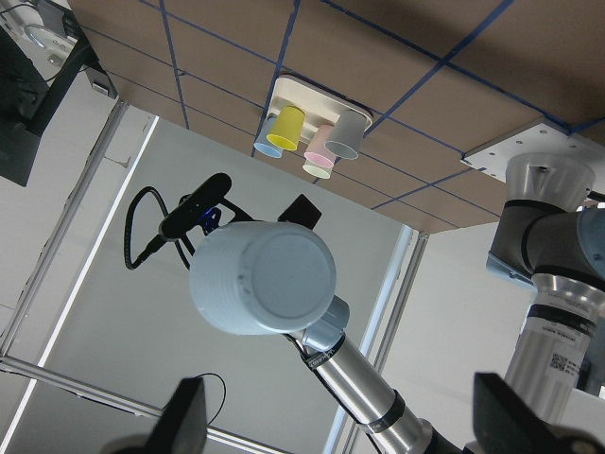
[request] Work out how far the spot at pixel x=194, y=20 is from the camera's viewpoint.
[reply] 0.83 meters
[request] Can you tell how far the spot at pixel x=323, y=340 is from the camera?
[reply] 0.59 meters
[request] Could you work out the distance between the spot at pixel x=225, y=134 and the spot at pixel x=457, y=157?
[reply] 0.77 meters
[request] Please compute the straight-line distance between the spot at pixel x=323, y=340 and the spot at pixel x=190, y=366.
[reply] 2.13 meters
